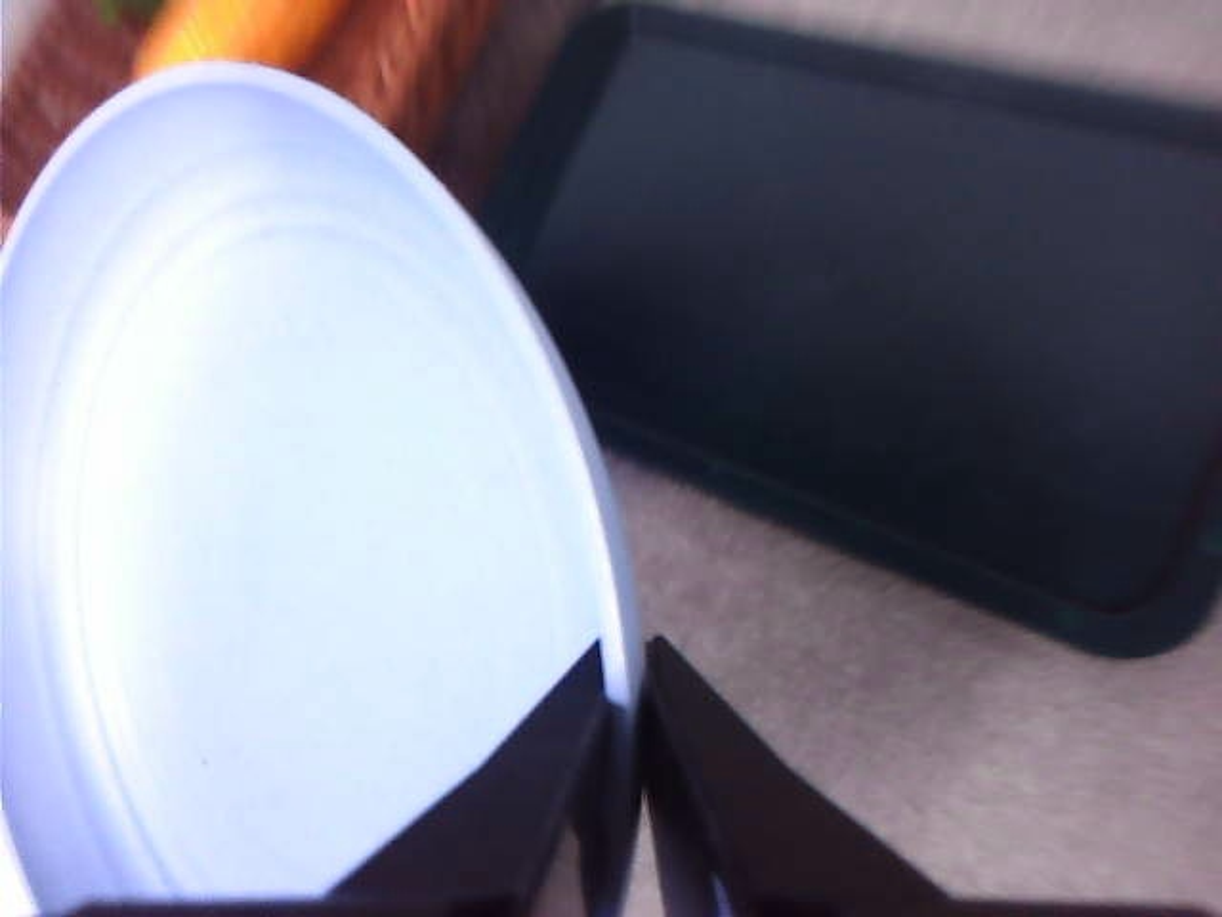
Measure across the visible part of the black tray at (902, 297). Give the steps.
Actual span ≈ 16.3 cm
Edges: (825, 536), (914, 59)
Apparent span = √((914 − 825)² + (536 − 59)²) = 485 px
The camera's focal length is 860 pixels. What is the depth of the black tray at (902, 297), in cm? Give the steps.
Depth = focal length × actual span ÷ apparent span = 860 × 16.3 ÷ 485 = 28.9 cm
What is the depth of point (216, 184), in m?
0.165
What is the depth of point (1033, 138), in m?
0.271
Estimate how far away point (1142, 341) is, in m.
0.248
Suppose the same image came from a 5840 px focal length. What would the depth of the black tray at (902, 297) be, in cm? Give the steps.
Depth = focal length × actual span ÷ apparent span = 5840 × 16.3 ÷ 485 = 196.3 cm
